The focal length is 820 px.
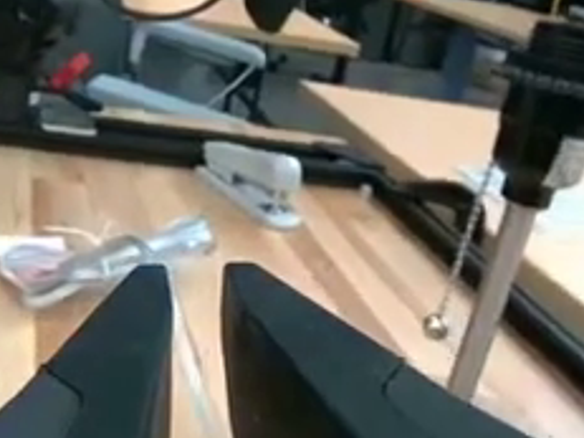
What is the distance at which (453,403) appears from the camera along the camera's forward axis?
74 mm

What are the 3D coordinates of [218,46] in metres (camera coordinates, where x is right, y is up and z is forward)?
(-0.146, 0.340, 1.610)

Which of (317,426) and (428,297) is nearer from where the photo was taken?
(317,426)

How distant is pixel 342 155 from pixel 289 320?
0.788 metres

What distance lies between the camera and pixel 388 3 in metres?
3.979

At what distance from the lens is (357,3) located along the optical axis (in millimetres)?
3908

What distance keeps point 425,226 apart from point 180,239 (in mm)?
252

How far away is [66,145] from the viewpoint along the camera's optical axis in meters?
0.720

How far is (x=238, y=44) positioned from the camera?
1617 mm

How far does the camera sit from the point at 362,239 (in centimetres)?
69.5

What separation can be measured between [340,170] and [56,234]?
345mm

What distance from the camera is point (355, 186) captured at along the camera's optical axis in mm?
827

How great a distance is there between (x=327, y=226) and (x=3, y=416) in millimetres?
645

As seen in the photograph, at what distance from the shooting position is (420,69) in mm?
4076

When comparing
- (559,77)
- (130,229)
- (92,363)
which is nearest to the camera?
(92,363)

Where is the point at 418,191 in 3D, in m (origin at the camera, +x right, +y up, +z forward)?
(0.113, 0.027, 0.791)

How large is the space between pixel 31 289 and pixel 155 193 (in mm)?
224

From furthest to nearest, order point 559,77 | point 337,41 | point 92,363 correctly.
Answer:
point 337,41, point 559,77, point 92,363

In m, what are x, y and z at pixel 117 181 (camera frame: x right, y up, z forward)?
(-0.148, 0.032, 0.685)

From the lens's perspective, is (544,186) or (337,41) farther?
(337,41)

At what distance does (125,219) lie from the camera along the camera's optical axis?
24.16 inches

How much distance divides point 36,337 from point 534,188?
0.862 ft
